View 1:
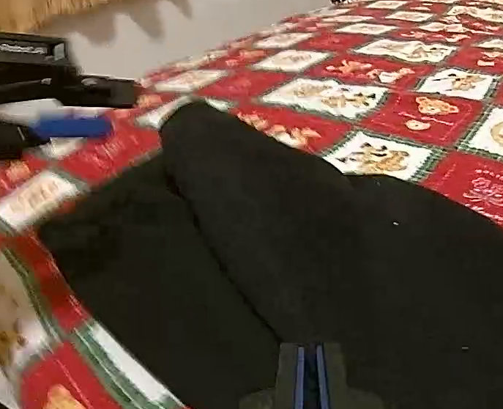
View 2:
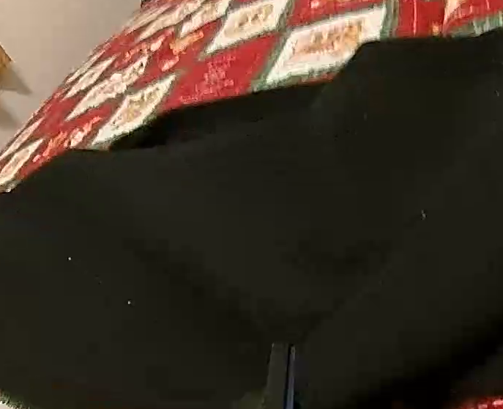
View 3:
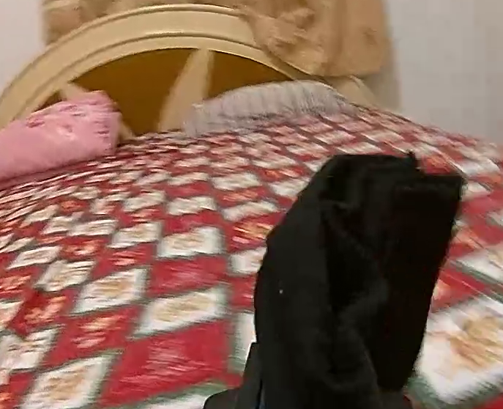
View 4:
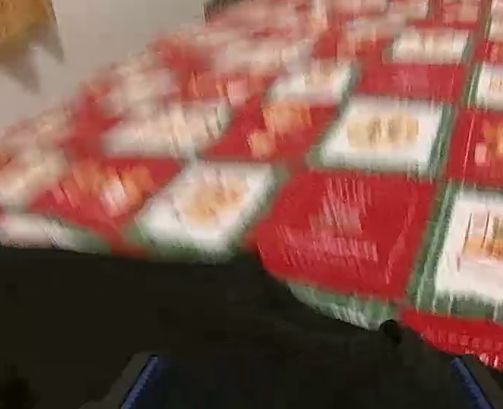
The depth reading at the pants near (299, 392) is 137 mm.
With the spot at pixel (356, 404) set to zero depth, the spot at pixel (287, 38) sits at 462 mm.
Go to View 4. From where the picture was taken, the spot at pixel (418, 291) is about 182 mm away.
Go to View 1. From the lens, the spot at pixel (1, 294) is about 288 mm away.
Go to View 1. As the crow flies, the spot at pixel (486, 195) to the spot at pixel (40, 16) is 1291 mm.
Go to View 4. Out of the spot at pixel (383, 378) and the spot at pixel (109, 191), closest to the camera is the spot at pixel (383, 378).
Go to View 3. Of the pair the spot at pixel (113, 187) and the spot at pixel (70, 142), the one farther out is the spot at pixel (70, 142).
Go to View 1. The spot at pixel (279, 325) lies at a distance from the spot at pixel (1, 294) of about 214 mm.
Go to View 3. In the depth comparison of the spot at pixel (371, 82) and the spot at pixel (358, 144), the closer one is the spot at pixel (358, 144).
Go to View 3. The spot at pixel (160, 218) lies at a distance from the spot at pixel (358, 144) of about 496 mm.
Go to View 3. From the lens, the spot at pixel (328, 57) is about 1781 mm away.
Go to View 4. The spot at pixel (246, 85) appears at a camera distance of 459 mm.
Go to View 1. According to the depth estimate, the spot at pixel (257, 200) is 267 mm from the camera.
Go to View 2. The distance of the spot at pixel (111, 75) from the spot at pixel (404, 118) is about 485 mm.
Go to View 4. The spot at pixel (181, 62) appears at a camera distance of 624 mm.
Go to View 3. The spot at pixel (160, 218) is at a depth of 723 mm.
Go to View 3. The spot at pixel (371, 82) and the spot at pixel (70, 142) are 1235 mm apart.
